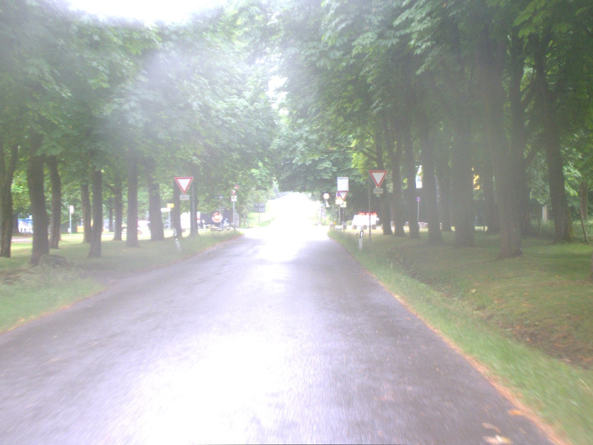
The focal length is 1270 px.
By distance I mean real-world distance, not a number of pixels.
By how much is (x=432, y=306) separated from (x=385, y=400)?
9.11 meters

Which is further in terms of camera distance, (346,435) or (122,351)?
(122,351)

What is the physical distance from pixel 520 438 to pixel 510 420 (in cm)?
60

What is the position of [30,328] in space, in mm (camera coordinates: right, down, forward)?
(-3735, 1468, 17811)

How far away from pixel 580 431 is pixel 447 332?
7.30 m

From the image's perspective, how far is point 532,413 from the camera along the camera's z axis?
9553 millimetres

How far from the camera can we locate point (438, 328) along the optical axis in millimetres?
16139

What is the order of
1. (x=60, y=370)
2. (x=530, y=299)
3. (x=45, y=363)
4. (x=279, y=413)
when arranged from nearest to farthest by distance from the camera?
(x=279, y=413) → (x=60, y=370) → (x=45, y=363) → (x=530, y=299)

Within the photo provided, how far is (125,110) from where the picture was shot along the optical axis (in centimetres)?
3341

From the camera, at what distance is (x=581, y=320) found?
1935 cm

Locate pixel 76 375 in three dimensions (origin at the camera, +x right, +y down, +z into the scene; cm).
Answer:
(-203, 140, 1176)

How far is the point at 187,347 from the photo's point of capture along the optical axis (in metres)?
13.9

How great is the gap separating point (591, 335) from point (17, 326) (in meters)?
8.10

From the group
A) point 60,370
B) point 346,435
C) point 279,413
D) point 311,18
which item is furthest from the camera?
point 311,18

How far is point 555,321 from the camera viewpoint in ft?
65.8

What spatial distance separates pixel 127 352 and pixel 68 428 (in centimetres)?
461

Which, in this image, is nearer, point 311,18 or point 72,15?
point 72,15

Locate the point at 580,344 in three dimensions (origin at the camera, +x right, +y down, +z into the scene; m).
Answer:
(3.95, 1.68, 17.66)

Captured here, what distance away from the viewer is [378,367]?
39.3ft

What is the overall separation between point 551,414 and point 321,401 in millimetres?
1759

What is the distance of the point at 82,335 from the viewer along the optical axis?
15819mm

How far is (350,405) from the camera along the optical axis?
965 centimetres
